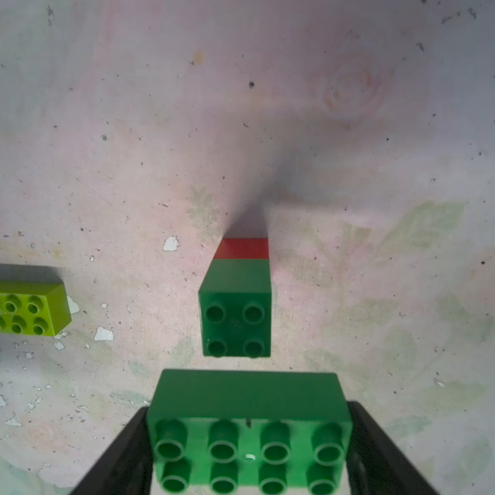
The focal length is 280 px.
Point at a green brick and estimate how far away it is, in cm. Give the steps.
Position in the image: (240, 428)
Edge pixels: (149, 430), (350, 435)
Size in the image = sqrt((350 - 149)^2 + (435 - 430)^2) = 201 px
True size ≈ 6.0 cm
Distance from the camera = focal length * true size / size in the image = 280 * 6.0 / 201 = 8.4 cm
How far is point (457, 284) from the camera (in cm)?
19.2
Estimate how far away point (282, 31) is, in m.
0.15
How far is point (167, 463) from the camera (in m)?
0.09
